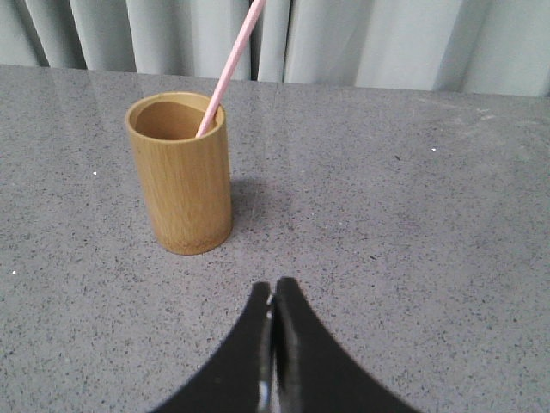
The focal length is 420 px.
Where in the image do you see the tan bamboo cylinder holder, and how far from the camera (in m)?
(180, 176), 0.335 m

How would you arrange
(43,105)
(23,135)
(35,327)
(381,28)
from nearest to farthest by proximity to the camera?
(35,327)
(23,135)
(43,105)
(381,28)

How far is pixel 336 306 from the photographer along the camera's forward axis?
36.3 cm

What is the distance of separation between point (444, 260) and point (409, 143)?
19.9 centimetres

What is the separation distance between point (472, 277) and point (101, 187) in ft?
1.285

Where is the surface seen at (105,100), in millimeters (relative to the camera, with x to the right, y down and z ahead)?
(-243, -140, 621)

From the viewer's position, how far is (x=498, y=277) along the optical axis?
0.391 metres

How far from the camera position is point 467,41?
63.5cm

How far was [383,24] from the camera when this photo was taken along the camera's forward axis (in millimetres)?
642

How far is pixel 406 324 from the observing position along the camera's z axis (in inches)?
13.85

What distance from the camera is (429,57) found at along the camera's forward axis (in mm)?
640

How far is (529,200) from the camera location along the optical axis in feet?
1.557

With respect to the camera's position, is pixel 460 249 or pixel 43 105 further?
pixel 43 105

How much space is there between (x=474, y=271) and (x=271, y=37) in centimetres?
43.2

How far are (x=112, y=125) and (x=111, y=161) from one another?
0.277ft

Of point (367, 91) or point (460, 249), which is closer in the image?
point (460, 249)

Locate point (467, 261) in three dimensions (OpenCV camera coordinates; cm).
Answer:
(18.5, 6.1, 40.5)

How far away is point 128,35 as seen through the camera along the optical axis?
69.7cm

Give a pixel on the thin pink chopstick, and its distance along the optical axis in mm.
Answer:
[231, 65], 342 mm
